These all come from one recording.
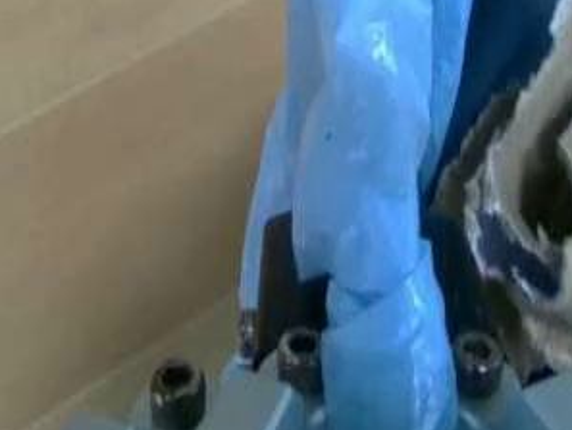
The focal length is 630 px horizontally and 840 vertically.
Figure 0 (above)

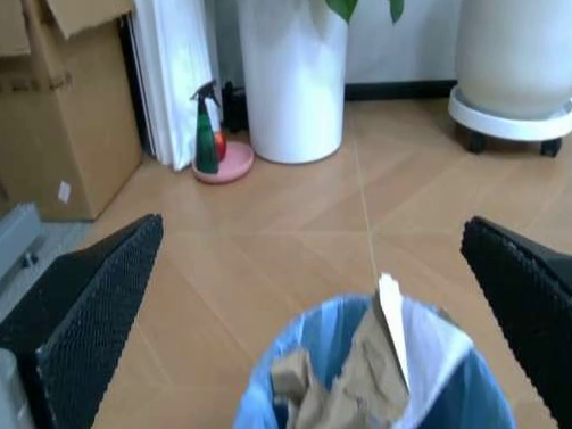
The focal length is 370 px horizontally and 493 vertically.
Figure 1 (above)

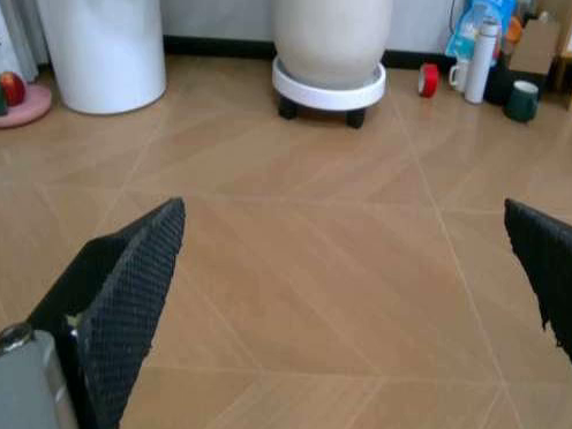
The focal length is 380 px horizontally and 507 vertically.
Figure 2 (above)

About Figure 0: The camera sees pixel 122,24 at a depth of 0.439 m.
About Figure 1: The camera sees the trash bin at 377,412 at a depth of 0.339 m.
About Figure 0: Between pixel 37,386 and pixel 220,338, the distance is 0.109 m.
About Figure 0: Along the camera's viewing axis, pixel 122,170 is 0.408 m out.
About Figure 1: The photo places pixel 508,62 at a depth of 1.101 m.
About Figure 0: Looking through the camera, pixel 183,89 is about 0.424 m away.
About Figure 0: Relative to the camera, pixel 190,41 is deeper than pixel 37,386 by 0.064 m.
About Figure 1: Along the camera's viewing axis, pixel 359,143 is 1.350 m out.
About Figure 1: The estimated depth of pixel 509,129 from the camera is 1.147 m.
